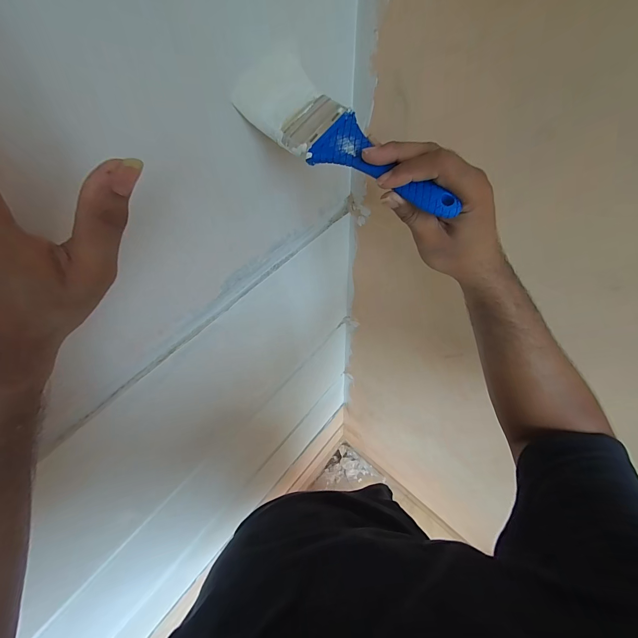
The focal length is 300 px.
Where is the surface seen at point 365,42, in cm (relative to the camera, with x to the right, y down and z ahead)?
(4.8, -28.3, 30.3)

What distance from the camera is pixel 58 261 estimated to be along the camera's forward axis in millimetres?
149

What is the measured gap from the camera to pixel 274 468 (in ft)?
3.310

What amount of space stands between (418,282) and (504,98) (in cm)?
26.0

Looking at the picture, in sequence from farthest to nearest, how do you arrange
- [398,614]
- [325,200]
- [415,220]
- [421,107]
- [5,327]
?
[325,200]
[421,107]
[398,614]
[415,220]
[5,327]

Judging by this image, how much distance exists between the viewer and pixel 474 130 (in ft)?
1.084

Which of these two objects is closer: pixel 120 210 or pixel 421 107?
pixel 120 210

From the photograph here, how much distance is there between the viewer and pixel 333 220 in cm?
47.9

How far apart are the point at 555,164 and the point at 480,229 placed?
0.457ft

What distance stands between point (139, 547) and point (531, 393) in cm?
91.6

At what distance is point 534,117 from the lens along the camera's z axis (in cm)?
29.2

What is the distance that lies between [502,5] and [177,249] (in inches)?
14.79

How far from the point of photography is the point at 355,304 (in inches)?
26.62

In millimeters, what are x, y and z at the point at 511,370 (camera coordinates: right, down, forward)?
(209, 56, 321)

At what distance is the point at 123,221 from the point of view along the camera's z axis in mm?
163

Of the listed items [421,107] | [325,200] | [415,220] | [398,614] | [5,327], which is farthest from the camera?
[325,200]

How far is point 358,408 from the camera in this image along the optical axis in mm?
1231

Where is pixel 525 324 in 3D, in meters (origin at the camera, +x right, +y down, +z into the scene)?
(0.199, 0.005, 0.286)

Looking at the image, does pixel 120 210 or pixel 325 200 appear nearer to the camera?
pixel 120 210

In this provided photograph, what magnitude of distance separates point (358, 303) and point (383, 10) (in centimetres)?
46.7

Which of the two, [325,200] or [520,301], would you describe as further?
[325,200]

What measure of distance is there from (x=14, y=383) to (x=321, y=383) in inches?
32.30

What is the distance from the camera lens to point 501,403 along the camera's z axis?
360mm
